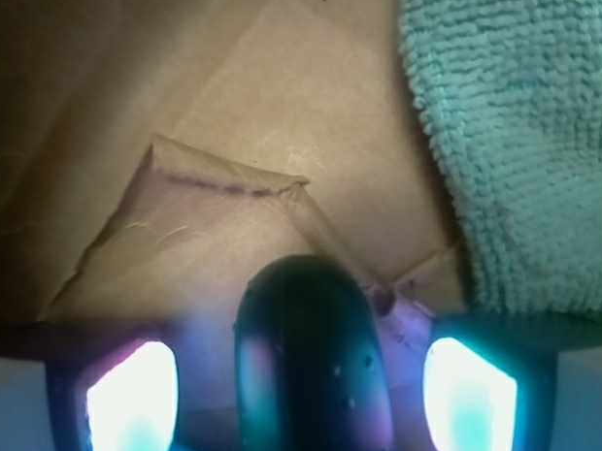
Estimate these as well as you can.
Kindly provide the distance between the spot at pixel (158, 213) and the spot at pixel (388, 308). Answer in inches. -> ~2.1 inches
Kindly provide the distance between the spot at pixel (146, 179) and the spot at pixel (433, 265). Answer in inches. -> ~2.5 inches
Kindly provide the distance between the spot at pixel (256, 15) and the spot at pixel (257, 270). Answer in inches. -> ~2.1 inches
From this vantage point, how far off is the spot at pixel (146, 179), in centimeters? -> ~6.8 centimeters
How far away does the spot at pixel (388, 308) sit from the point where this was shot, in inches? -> ~2.6 inches
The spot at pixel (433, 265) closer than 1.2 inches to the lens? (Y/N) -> N
